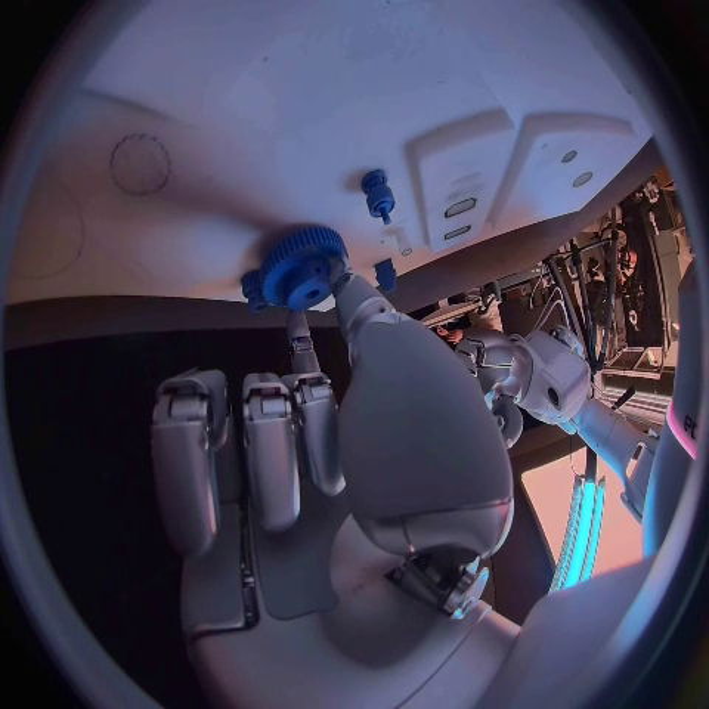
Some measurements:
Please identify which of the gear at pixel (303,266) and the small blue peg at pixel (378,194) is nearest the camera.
the small blue peg
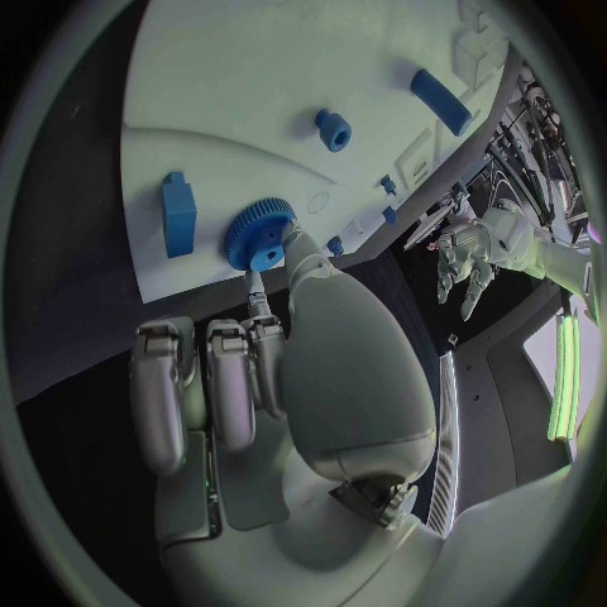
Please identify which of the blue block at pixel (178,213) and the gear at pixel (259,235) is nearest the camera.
the blue block
